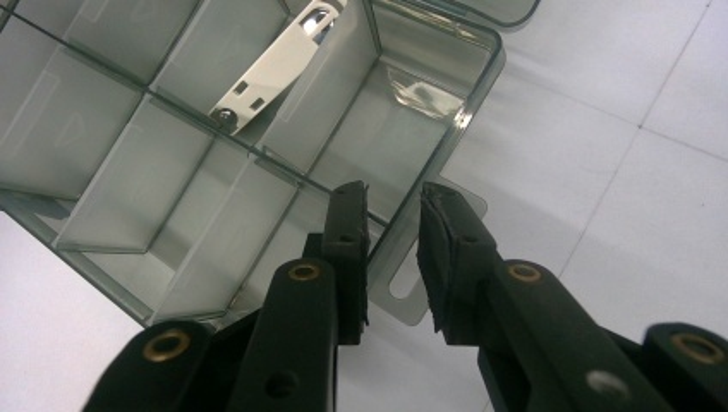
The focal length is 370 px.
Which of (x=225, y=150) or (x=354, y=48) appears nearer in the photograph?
(x=354, y=48)

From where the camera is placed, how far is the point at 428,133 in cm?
14.7

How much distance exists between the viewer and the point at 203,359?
0.180ft

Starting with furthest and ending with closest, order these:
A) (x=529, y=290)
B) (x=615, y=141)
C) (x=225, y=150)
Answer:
(x=225, y=150) → (x=615, y=141) → (x=529, y=290)

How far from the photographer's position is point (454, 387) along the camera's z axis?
0.130 m

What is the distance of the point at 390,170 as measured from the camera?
0.148 meters

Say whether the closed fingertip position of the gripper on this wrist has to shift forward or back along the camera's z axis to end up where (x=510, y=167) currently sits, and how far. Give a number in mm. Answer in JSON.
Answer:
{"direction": "forward", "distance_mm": 26}

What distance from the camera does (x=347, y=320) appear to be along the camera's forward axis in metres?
0.078

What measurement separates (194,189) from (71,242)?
49mm

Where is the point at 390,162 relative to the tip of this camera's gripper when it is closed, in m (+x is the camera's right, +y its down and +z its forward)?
(0.002, -0.024, 0.036)

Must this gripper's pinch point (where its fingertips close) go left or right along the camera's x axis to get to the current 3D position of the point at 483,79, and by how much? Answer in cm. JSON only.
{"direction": "right", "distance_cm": 2.5}

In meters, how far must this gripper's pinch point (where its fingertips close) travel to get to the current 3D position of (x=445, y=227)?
0.035

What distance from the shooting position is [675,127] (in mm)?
129

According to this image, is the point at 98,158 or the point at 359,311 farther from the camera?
the point at 98,158

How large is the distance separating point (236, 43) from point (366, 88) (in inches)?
2.19

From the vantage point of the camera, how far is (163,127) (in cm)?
14.0

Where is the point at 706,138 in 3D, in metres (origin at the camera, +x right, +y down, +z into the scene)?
(0.117, -0.023, 0.126)

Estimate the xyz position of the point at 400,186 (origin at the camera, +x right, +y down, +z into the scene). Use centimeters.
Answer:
(1.5, -0.8, 14.6)

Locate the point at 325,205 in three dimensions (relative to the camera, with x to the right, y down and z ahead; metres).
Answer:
(-0.015, 0.000, 0.151)

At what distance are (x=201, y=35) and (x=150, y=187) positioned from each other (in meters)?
0.063

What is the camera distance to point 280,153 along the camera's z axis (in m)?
0.128

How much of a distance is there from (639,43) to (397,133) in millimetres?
94

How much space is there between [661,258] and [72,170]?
238 mm

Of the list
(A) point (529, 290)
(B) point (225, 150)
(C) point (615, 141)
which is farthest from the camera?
(B) point (225, 150)

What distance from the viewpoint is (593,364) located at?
49 millimetres

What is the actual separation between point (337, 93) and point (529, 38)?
0.078 meters

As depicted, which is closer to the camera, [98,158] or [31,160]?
[31,160]
